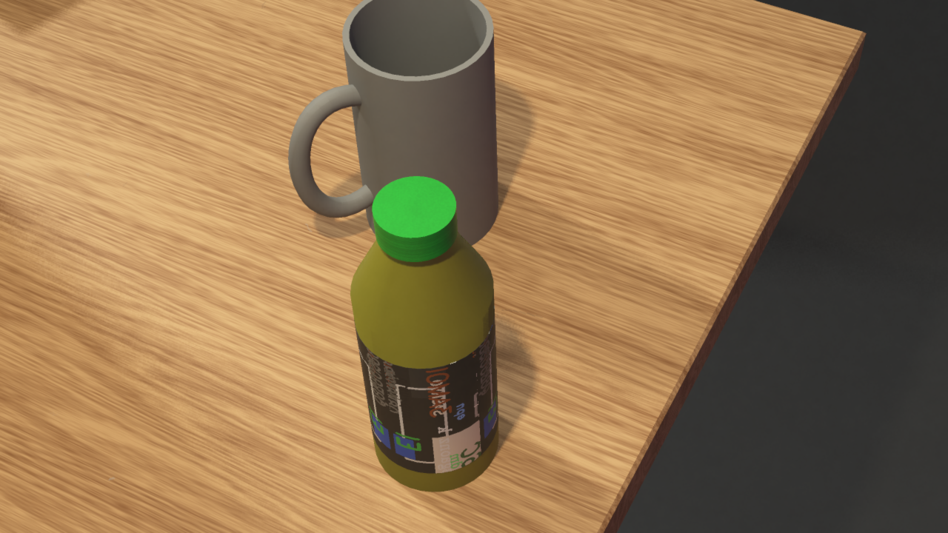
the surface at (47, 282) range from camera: 26.2 in
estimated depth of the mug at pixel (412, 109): 23.3 in
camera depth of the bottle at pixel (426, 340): 19.7 in
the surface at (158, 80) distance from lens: 29.8 in
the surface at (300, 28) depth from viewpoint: 30.8 in
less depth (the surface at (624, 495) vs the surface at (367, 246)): the surface at (624, 495)
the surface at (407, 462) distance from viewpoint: 22.3 in
